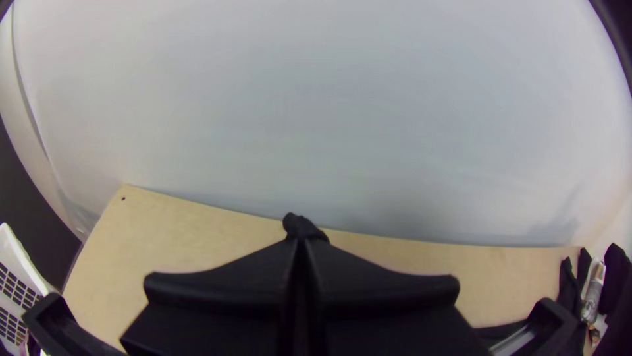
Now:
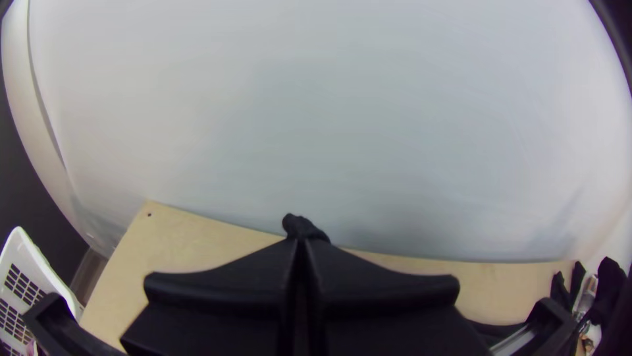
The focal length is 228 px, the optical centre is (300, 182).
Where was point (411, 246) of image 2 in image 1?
[407, 228]
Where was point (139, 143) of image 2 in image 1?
[109, 121]
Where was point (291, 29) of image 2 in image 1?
out of view
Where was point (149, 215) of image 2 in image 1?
[123, 199]
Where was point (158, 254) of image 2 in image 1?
[130, 240]
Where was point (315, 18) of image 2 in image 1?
out of view
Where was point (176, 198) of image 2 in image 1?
[150, 180]
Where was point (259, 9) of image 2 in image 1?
out of view
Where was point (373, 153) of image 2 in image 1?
[362, 117]
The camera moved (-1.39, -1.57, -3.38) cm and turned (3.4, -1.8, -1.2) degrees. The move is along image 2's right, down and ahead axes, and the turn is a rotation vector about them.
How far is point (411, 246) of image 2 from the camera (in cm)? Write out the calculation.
Same point in image 1: (407, 228)
Lens distortion: too large to triangulate
Depth by eye ≈ 31.8 cm
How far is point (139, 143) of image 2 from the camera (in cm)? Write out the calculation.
Same point in image 1: (109, 121)
Lens distortion: too large to triangulate
Depth by eye ≈ 25.1 cm
